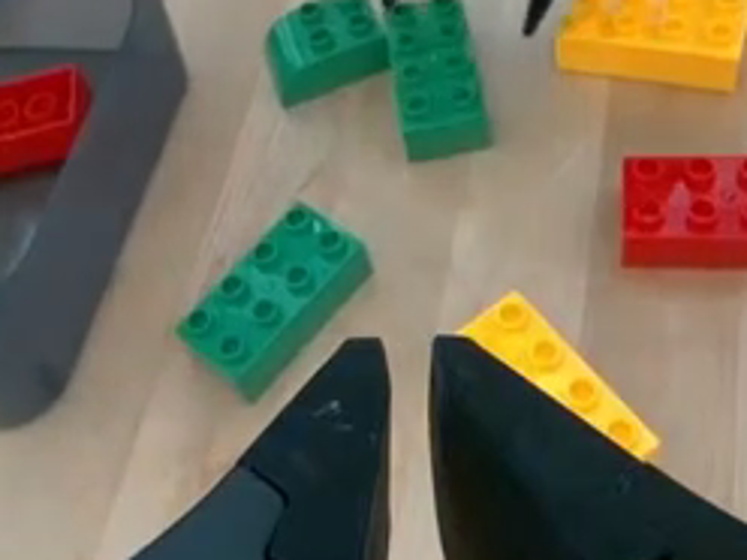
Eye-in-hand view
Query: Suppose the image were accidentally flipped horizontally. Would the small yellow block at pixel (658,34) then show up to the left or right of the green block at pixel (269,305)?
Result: left
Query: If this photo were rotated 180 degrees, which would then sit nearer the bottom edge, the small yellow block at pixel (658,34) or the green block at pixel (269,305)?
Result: the small yellow block
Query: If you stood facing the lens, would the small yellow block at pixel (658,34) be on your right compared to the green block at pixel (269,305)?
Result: no
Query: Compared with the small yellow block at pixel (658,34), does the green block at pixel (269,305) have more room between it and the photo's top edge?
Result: yes
